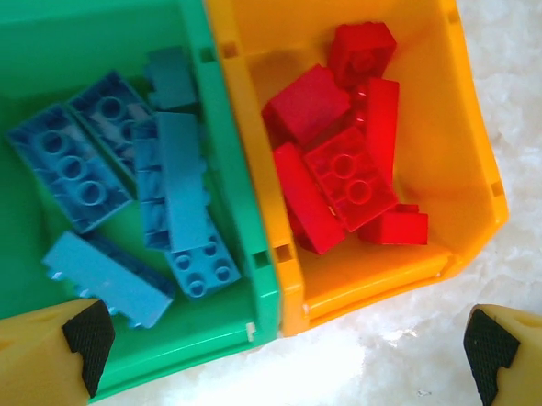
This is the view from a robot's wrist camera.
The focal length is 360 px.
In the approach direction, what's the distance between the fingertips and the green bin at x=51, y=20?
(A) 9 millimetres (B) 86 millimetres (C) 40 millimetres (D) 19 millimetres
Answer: (B) 86 millimetres
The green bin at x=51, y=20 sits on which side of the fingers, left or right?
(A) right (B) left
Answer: (B) left
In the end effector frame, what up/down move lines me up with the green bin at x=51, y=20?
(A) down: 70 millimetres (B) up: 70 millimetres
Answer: (B) up: 70 millimetres
